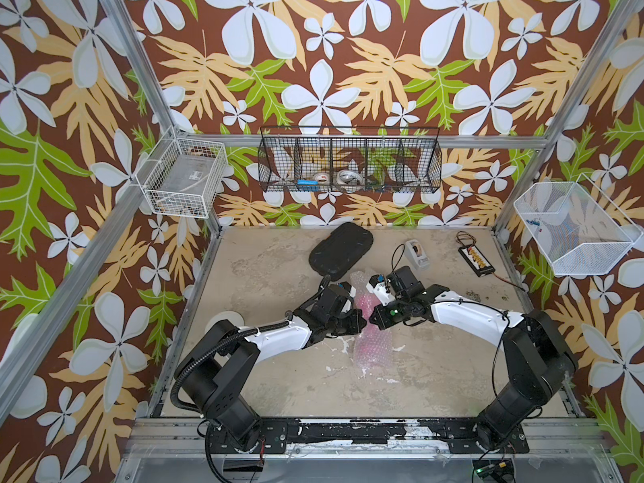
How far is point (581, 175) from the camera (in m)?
0.83
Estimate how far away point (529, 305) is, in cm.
106.3
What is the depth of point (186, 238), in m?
1.05
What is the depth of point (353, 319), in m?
0.79
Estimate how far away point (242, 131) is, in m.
0.94
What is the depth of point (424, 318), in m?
0.68
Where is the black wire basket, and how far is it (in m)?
(297, 159), 0.983 m
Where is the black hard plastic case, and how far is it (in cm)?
(334, 253), 110.4 cm
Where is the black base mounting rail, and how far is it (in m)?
(459, 438), 0.754 m
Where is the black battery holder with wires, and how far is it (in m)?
(466, 242), 1.152 m
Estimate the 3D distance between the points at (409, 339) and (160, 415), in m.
0.73
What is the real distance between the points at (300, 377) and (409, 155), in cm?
77.8
